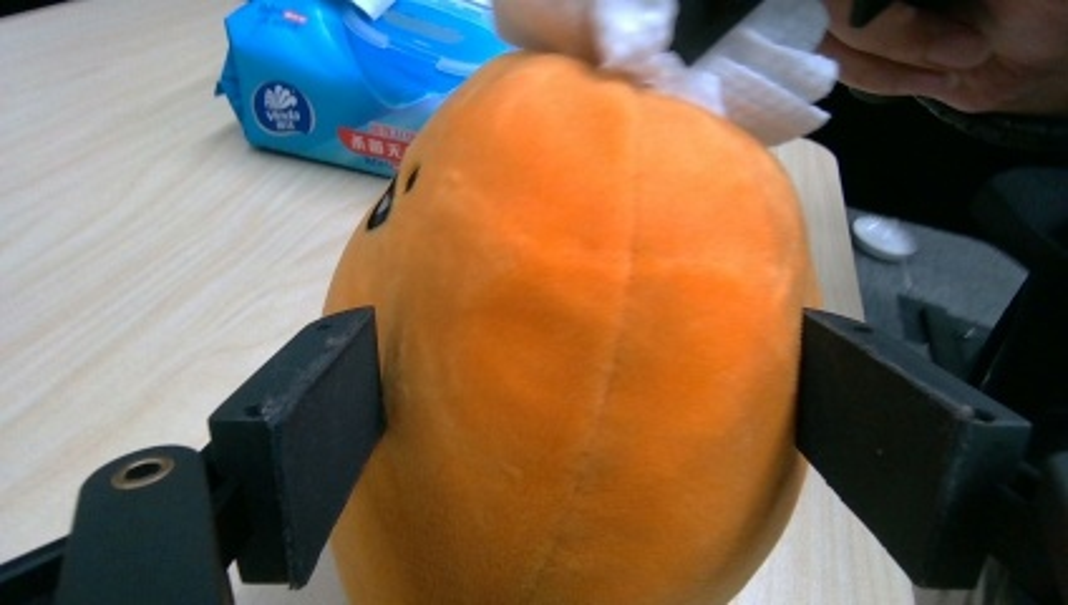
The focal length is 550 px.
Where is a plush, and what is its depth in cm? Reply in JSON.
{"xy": [573, 328], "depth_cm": 7.3}
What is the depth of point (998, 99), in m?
0.185
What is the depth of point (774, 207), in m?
0.085
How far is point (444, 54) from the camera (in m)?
0.280
